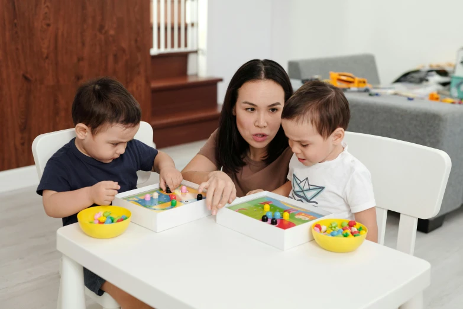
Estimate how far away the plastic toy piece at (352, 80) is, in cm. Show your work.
Endpoints: (328, 82), (371, 85)
Physical size ≈ 24.8 cm
Apparent size = √((371 - 328)² + (85 - 82)²) = 43 px
Focal length ≈ 530 px
Distance from the camera = focal length · physical size / apparent size = 530 · 24.8 / 43 = 305.7 cm
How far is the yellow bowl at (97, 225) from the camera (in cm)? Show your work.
Endpoints: (77, 217), (131, 217)
Physical size ≈ 10.5 cm
Apparent size = 131 - 77 = 54 px
Distance from the camera = focal length · physical size / apparent size = 530 · 10.5 / 54 = 103.1 cm
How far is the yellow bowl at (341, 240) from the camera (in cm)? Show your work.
Endpoints: (310, 230), (367, 230)
Physical size ≈ 10.4 cm
Apparent size = 367 - 310 = 57 px
Distance from the camera = focal length · physical size / apparent size = 530 · 10.4 / 57 = 96.7 cm
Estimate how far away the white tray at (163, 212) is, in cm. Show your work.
Endpoints: (114, 205), (195, 183)
Physical size ≈ 17.5 cm
Apparent size = √((195 - 114)² + (205 - 183)²) = 84 px
Distance from the camera = focal length · physical size / apparent size = 530 · 17.5 / 84 = 110.4 cm
